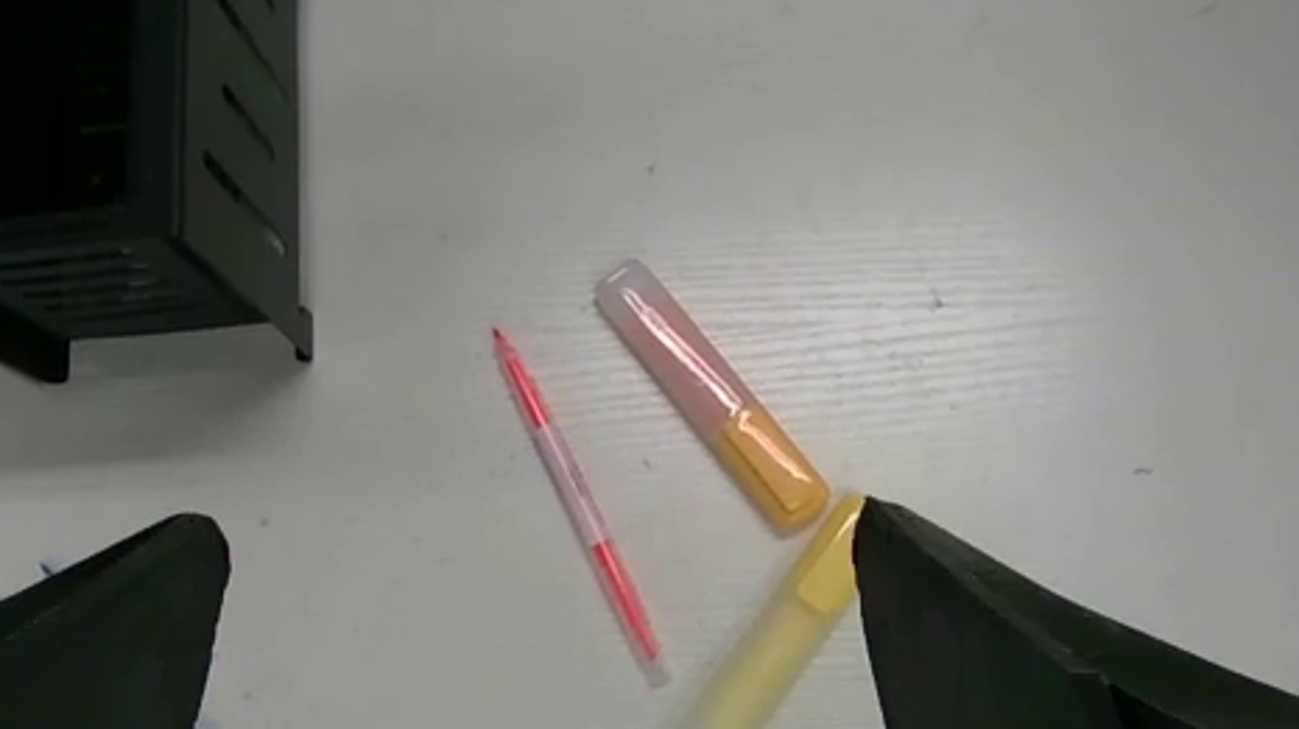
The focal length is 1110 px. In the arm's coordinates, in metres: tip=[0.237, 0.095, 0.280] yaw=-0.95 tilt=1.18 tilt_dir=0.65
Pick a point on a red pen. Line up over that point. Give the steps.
Red pen: pixel (576, 506)
Spot straight below the gripper: (613, 658)
Offset right in the picture ≈ -0.013 m
Offset up in the picture ≈ 0.055 m
Picture right, in the arm's axes = (cos(yaw), sin(yaw)) = (cos(-0.95), sin(-0.95)) = (0.582, -0.813)
Picture up, in the arm's axes = (-sin(yaw), cos(yaw)) = (0.813, 0.582)
Move = offset right × picture right + offset up × picture up = -0.013 × (0.582, -0.813) + 0.055 × (0.813, 0.582) = (0.037, 0.043) m
Target = tip + move = (0.237, 0.095) + (0.037, 0.043) = (0.274, 0.138) m
Distance to move = √(0.037² + 0.043²) = 0.057 m
Lined up to begin with (within 0.02 m)? 0.057 ≥ 0.02, so no
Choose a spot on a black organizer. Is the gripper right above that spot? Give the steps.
Black organizer: pixel (68, 76)
Spot straight below the gripper: (613, 658)
Offset right in the picture ≈ -0.180 m
Offset up in the picture ≈ 0.190 m
Picture right, in the arm's axes = (cos(yaw), sin(yaw)) = (cos(-0.95), sin(-0.95)) = (0.582, -0.813)
Picture up, in the arm's axes = (-sin(yaw), cos(yaw)) = (0.813, 0.582)
Move = offset right × picture right + offset up × picture up = -0.180 × (0.582, -0.813) + 0.190 × (0.813, 0.582) = (0.050, 0.257) m
Target = tip + move = (0.237, 0.095) + (0.050, 0.257) = (0.287, 0.352) m
Distance to move = √(0.050² + 0.257²) = 0.262 m
Lined up (within 0.02 m)? 0.262 ≥ 0.02, so no
